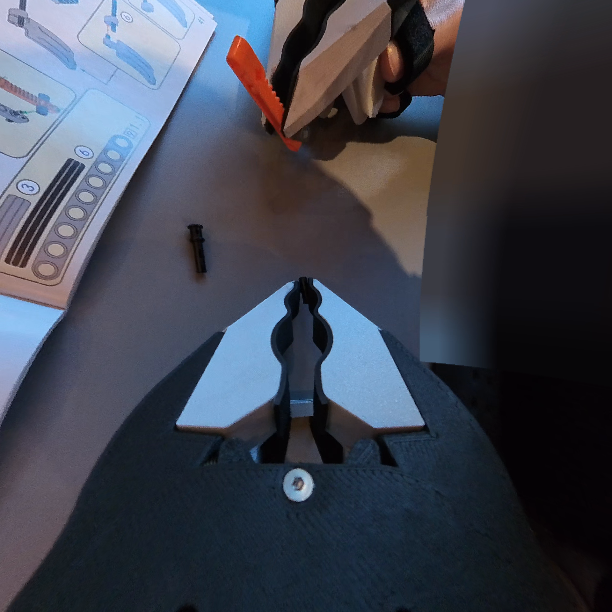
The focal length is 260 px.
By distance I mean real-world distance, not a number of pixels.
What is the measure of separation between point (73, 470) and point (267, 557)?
0.104m

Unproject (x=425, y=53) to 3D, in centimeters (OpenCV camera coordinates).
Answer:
(6.4, -13.5, 13.7)

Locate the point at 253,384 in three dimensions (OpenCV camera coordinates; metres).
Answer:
(-0.015, 0.023, 0.075)

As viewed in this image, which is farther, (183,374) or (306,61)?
(306,61)

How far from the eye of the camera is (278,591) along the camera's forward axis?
0.038m

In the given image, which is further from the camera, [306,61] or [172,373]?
[306,61]

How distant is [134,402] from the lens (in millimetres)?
112

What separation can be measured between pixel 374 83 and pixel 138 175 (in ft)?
0.448

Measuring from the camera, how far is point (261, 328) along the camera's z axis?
97mm

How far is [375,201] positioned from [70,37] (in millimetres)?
189

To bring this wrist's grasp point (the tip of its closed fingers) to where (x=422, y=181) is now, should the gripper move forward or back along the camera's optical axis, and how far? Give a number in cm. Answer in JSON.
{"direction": "forward", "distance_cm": 9.0}

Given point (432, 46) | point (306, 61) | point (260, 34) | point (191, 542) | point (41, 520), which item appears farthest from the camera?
point (260, 34)

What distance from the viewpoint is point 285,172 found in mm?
166

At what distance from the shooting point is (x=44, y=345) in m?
0.099

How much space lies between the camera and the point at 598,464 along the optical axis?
7.15 inches

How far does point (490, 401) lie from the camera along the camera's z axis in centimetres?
21.6

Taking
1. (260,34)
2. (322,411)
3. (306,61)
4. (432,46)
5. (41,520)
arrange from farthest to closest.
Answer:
1. (260,34)
2. (432,46)
3. (306,61)
4. (41,520)
5. (322,411)

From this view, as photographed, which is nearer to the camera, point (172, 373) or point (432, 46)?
point (172, 373)

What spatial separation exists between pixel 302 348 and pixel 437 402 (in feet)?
0.311

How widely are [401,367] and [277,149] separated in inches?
6.07

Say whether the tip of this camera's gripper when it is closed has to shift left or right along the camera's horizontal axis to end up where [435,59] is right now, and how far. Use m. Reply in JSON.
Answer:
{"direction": "right", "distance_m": 0.085}

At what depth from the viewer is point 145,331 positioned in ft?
0.383

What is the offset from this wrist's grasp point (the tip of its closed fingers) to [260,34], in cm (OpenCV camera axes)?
(-2.9, -16.4, 1.6)

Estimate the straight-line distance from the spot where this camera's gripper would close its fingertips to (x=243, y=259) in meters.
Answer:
0.037

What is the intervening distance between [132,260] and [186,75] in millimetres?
107

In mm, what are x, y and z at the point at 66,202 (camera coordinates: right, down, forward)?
(-94, -40, 100)

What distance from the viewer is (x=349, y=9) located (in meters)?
0.113
